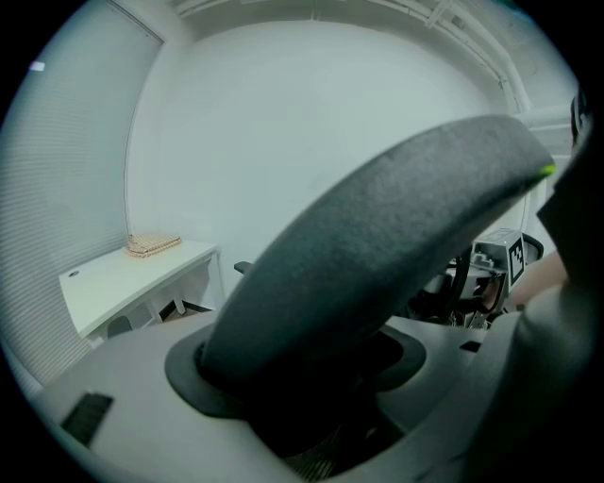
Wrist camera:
<question>By what amount is pixel (322,141) deeper than pixel (360,240)? Roughly is fine.</question>
<answer>Around 25 inches.</answer>
<question>I want to know how far pixel (349,152) is from the camera. Roughly is fine.</question>
<answer>Around 27 inches.</answer>
<question>At what distance from the camera does pixel (360,139) appear? Roughly is fine.</question>
<answer>Around 26 inches.</answer>
<question>Less than 58 inches from the camera: is that where pixel (249,213) is? Answer yes or no.</question>
<answer>Yes.</answer>
<question>Could you estimate how far pixel (274,138) is from the camera? Roughly is fine.</question>
<answer>Around 27 inches.</answer>
